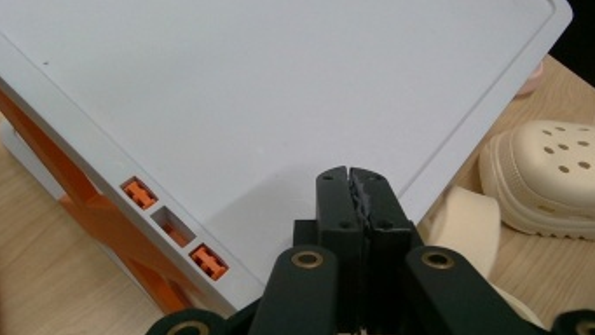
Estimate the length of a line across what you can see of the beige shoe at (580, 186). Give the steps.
Real span ~ 10.1 cm
Endpoints: (580, 124), (580, 236)
Span in pixels = 236 - 124 = 112 px
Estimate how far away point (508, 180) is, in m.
0.317
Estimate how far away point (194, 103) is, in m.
0.121
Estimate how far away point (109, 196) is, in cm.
10.6
